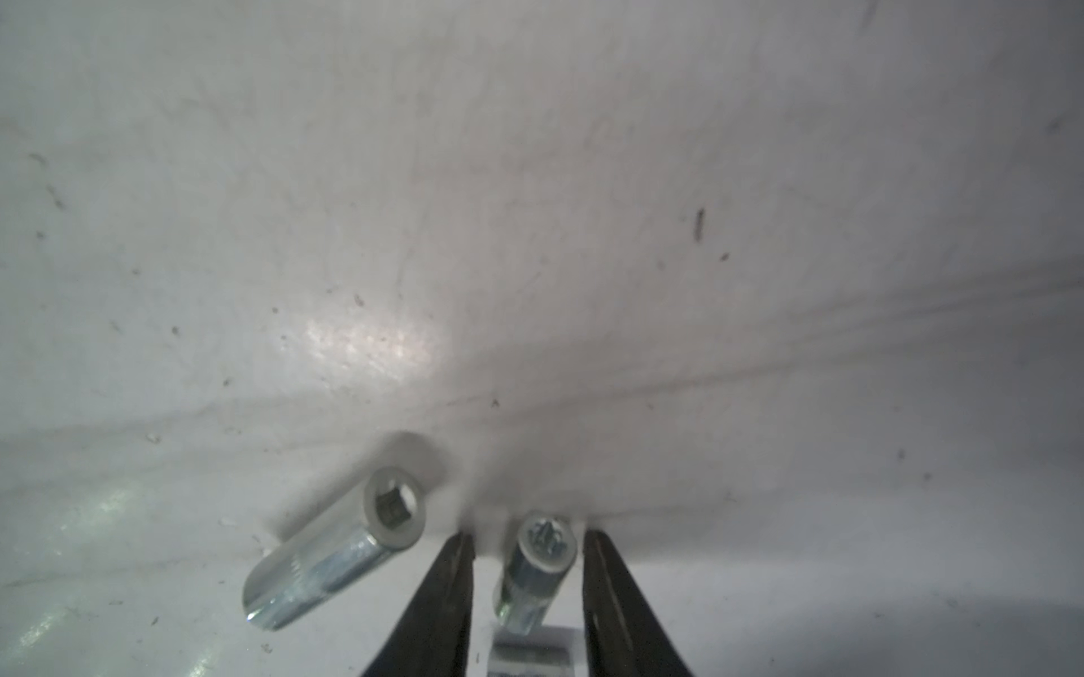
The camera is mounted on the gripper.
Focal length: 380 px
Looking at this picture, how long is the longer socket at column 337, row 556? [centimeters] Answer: 4.9 centimeters.
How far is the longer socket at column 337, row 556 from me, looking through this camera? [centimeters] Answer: 7.8 centimeters.
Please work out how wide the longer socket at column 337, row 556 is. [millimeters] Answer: 16 millimeters.
